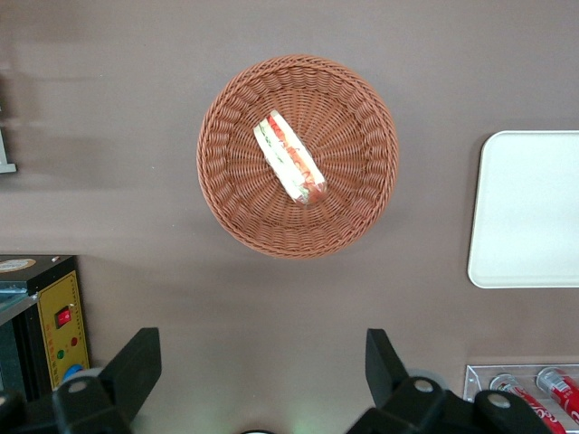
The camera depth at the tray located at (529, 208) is 58.2 cm.
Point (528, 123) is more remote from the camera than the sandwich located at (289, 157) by 8.7 cm.
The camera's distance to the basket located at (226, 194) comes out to 54.6 cm.
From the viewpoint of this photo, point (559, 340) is 64.0 cm away.
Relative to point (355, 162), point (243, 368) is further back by 9.8 cm.
